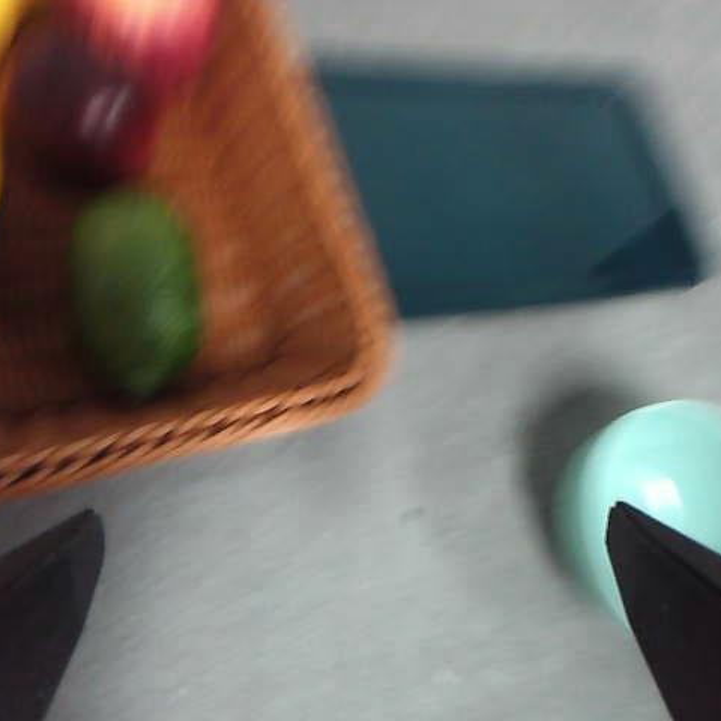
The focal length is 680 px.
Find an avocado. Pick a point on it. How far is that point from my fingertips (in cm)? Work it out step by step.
Where the fingertips would meet: at (363, 525), depth ≈ 12.3 cm
Avocado: at (138, 293), depth ≈ 25.5 cm
Forward = object depth − fingertip depth = 25.5 − 12.3 = 13.2 cm
Right of the fingertips ≈ -8.3 cm
Down from the fingertips ≈ -5.5 cm
Distance = √(forward² + right² + down²) = √(13.2² + (-8.3)² + (-5.5)²) = 16.5 cm
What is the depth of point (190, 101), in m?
0.351
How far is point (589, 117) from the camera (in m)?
0.465
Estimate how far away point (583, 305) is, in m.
0.412
